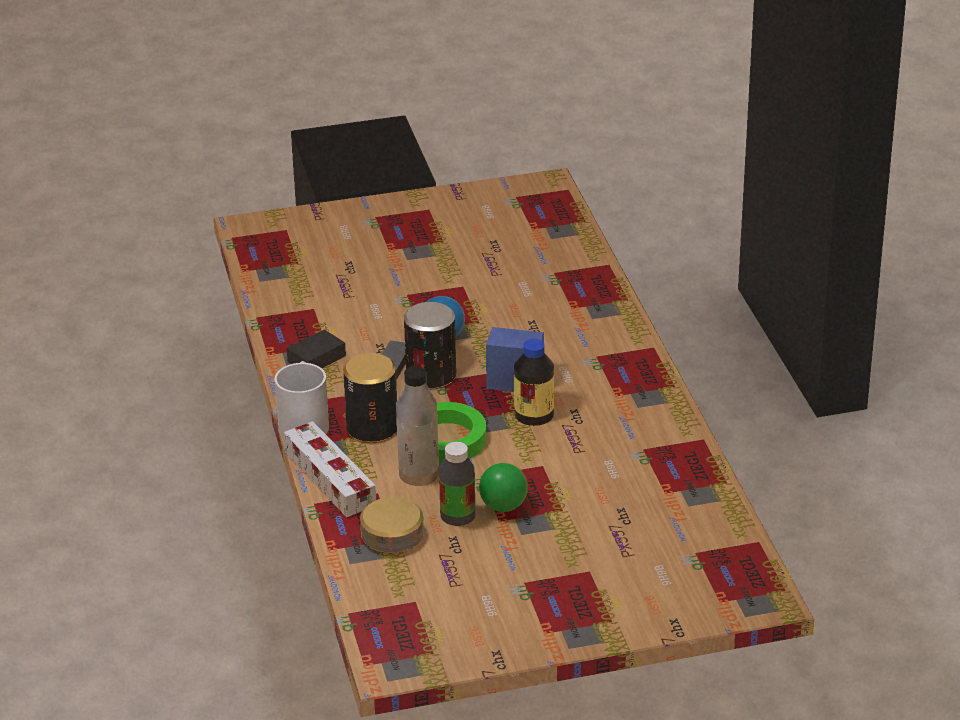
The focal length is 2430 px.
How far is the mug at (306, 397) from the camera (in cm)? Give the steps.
Actual size ≈ 7.0 cm
Edges: (276, 400), (326, 396)
Apparent size = √((326 − 276)² + (400 − 396)²) = 50 px
Depth = focal length × actual size / apparent size = 2430 × 7.0 / 50 = 340.2 cm
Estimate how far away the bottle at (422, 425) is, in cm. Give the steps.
Actual size ≈ 5.5 cm
Edges: (397, 426), (437, 425)
Apparent size = √((437 − 397)² + (426 − 425)²) = 40 px
Depth = focal length × actual size / apparent size = 2430 × 5.5 / 40 = 334.1 cm
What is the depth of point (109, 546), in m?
4.418
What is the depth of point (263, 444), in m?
4.662
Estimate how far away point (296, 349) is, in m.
3.600
